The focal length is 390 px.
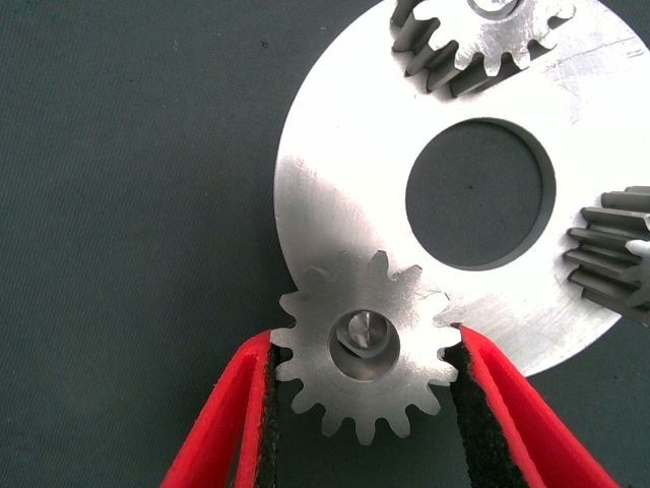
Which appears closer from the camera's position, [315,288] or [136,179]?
[315,288]

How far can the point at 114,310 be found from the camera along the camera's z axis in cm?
14.9

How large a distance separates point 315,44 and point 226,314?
0.101 meters

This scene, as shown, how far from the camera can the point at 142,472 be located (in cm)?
16.0

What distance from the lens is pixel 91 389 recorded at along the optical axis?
0.510ft

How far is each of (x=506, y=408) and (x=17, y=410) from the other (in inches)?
7.26

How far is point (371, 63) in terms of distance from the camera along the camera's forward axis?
0.407ft

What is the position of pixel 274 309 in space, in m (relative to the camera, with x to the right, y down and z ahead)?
(-0.020, 0.022, 0.147)

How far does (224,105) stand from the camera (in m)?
0.136

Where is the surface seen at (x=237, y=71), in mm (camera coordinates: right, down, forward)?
(-31, -62, 134)

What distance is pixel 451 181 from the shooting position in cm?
13.9

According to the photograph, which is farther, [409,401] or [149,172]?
[149,172]

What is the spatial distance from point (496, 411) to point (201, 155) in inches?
4.72

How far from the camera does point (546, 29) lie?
98 millimetres

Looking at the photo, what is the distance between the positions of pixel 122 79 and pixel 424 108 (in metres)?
0.104

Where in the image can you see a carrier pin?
(361,331)

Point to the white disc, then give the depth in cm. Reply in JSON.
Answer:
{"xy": [335, 173], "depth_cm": 13.1}

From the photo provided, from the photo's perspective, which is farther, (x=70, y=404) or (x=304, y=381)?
(x=70, y=404)

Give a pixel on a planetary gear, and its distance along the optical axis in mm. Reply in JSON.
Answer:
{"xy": [364, 359], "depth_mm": 93}

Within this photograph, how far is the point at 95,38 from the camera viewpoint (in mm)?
133
